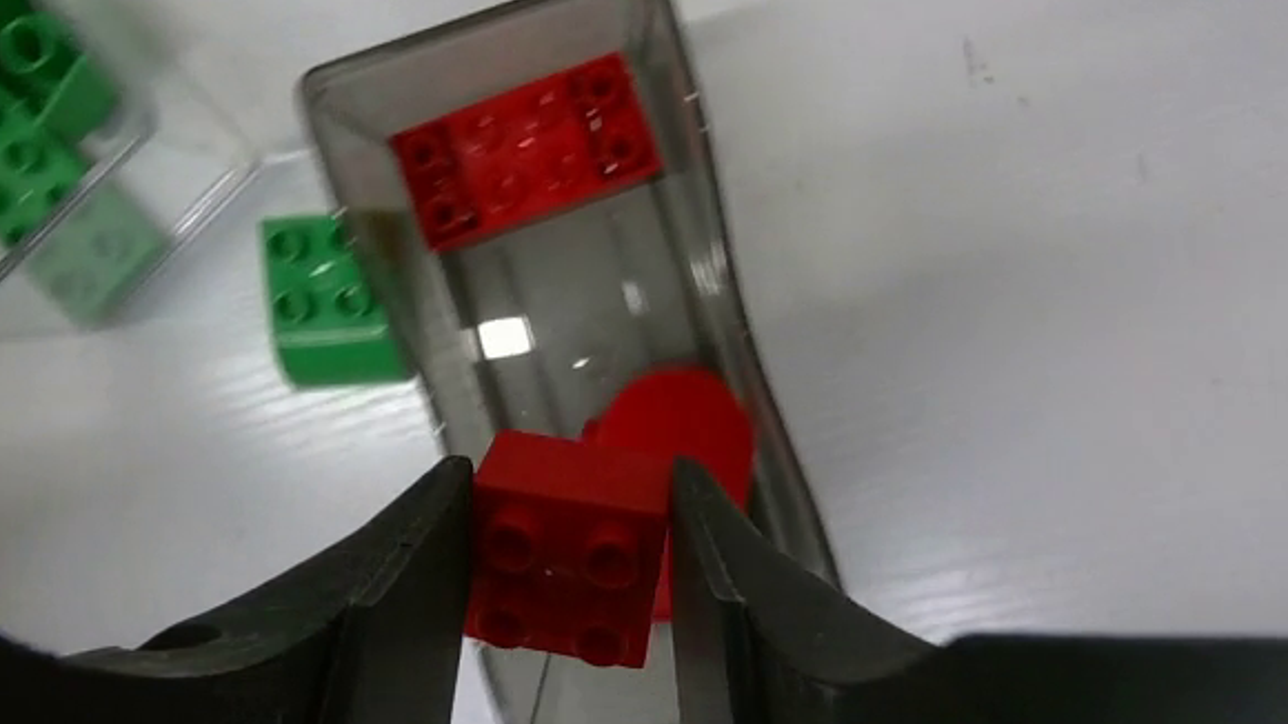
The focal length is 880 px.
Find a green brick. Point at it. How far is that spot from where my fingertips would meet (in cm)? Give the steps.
Where the fingertips would meet: pixel (569, 481), depth ≈ 14.9 cm
Green brick: pixel (325, 314), depth ≈ 22.9 cm
Forward = object depth − fingertip depth = 22.9 − 14.9 = 8.0 cm
Right of the fingertips ≈ -6.7 cm
Down from the fingertips ≈ -3.4 cm
Straight-line distance = √(forward² + right² + down²) = √(8.0² + (-6.7)² + (-3.4)²) = 11.0 cm
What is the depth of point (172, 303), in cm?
25.0
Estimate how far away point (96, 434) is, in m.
0.253
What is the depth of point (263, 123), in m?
0.245
